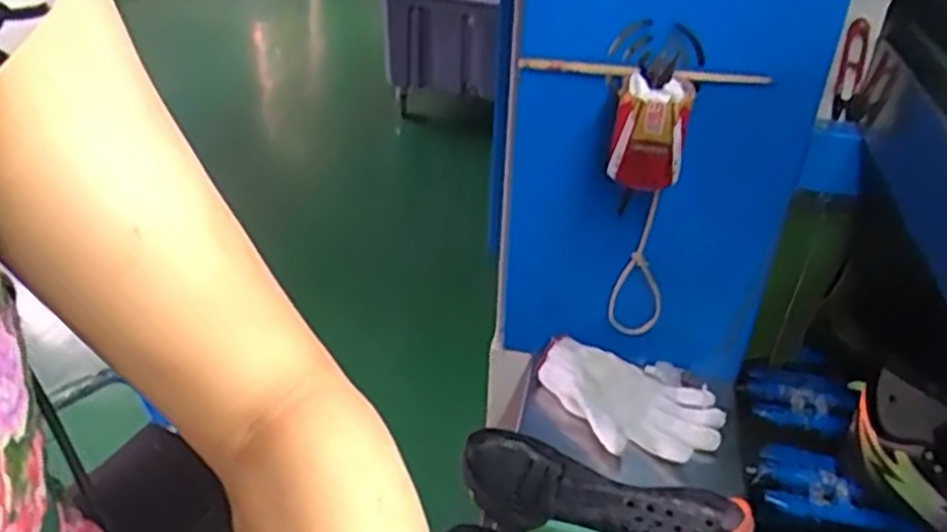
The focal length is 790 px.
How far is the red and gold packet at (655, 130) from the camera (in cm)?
72.4
